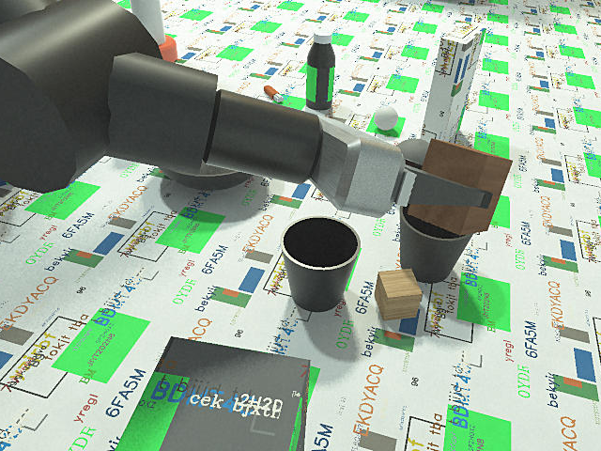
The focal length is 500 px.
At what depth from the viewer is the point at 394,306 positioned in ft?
1.65

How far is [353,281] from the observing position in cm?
55.8

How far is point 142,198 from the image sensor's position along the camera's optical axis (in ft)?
2.17

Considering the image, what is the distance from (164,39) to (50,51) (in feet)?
2.72

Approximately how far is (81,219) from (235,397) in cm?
47.4

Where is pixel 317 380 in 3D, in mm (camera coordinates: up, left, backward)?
(-143, -17, -461)

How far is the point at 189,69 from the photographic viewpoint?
253 millimetres

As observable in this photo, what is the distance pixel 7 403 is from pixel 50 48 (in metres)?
0.35

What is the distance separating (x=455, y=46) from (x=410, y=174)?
0.53 m

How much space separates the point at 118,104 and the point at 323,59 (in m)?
0.63

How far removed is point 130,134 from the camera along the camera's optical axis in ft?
0.79

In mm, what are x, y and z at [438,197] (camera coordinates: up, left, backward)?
(15, -73, -257)

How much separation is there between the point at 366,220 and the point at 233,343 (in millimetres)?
245

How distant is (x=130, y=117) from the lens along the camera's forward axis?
0.775 feet

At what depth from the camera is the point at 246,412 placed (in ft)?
0.72

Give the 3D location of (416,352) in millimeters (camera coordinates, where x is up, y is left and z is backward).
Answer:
(-126, -115, -486)

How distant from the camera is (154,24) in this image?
3.092ft

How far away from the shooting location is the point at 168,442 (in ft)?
0.68
